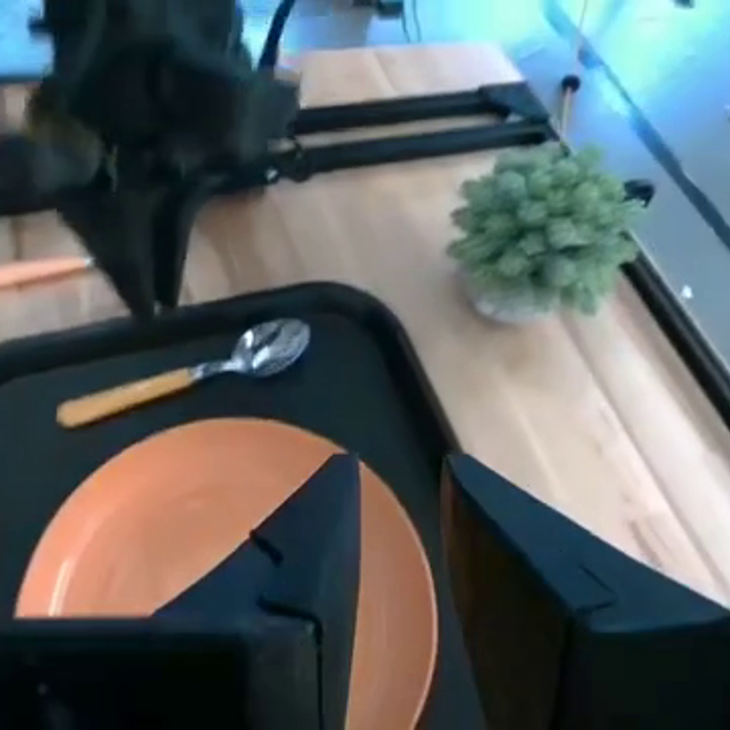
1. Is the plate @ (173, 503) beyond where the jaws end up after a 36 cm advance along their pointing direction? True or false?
False.
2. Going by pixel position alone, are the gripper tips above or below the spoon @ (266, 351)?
Below.
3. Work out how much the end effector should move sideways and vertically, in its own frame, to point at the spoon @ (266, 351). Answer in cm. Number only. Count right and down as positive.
(-7.4, 11.7)
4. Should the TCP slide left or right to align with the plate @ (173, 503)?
left
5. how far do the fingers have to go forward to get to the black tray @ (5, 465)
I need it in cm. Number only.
30.1
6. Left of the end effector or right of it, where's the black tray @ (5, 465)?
left
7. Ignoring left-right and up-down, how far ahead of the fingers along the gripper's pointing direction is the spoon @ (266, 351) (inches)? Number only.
15.6
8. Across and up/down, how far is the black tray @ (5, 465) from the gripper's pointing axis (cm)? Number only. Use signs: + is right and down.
(-24.5, 16.6)
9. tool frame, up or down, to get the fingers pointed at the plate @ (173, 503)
down
